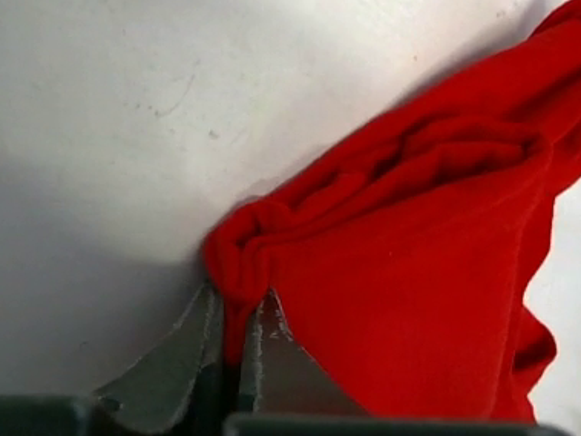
Prompt: Could you work out how far sideways the hand has to go to line up with the red cloth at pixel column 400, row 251? A rough figure will do.
Response: 4 cm right

Prompt: Tell me how much farther the gripper must advance to line up with the red cloth. A rough figure will do.
Response: about 2 cm

